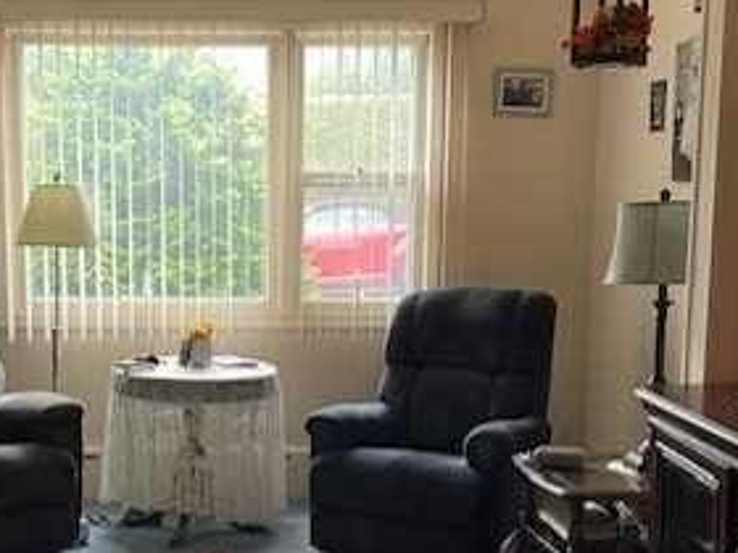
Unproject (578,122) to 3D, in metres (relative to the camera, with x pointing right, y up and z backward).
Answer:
(0.93, 0.68, -5.57)

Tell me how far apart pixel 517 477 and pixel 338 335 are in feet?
5.19

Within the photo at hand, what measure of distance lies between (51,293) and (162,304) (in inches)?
19.7

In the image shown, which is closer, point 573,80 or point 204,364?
point 204,364

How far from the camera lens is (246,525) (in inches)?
187

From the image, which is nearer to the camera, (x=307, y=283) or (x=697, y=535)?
(x=697, y=535)

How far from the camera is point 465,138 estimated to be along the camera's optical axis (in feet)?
17.8

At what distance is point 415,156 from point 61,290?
1.69m

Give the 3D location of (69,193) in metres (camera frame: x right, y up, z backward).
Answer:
(-1.22, 0.34, -4.79)

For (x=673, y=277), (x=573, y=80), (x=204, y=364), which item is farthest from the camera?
(x=573, y=80)

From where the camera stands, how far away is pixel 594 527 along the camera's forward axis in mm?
3580

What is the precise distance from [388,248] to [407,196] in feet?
0.82

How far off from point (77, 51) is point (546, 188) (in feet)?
7.17

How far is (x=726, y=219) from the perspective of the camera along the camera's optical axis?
3203 mm

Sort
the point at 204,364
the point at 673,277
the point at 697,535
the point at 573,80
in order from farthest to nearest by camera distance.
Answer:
1. the point at 573,80
2. the point at 204,364
3. the point at 673,277
4. the point at 697,535

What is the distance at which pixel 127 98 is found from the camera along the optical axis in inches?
206

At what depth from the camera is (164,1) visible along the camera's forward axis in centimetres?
521

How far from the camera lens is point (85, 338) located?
5.29m

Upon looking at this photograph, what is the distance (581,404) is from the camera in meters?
5.67

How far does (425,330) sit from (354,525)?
91 cm

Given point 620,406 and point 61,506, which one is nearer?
point 61,506

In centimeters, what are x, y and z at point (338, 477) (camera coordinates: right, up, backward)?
(-11, -73, -429)

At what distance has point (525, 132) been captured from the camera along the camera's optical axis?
5.52 metres
